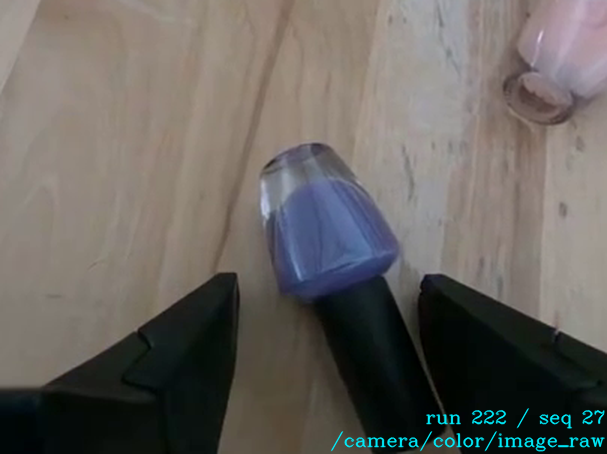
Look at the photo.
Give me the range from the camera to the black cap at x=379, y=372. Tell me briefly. Roughly 9.2 cm.
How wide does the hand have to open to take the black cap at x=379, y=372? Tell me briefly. Around 1.5 cm, I'd say.
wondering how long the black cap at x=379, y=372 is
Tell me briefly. I'd say 3.2 cm.
